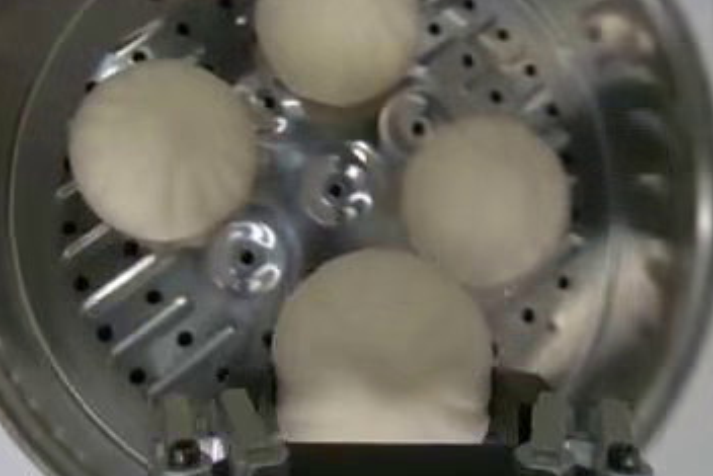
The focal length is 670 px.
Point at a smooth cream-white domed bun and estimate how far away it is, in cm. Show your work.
Position in the image: (161, 134)
Endpoints: (69, 151), (256, 151)
Apparent size = 256 - 69 = 187 px
True size ~ 7.2 cm
Depth = focal length * true size / apparent size = 670 * 7.2 / 187 = 25.8 cm
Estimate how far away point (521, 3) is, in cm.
32.6
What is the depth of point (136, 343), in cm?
28.5
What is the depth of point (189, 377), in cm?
28.8
